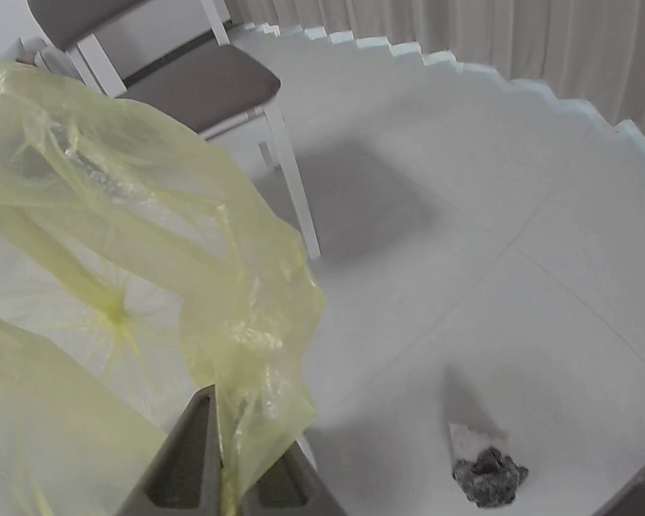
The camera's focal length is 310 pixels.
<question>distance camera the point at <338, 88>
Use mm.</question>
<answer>Around 1207 mm.</answer>
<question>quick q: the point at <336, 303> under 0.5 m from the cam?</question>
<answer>No.</answer>
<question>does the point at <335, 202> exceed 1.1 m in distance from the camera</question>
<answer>No.</answer>
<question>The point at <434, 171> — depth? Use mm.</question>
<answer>Around 855 mm.</answer>
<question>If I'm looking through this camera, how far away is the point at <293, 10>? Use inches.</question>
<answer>Around 63.2 in.</answer>
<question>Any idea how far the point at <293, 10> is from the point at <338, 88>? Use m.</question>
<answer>Around 0.945 m.</answer>
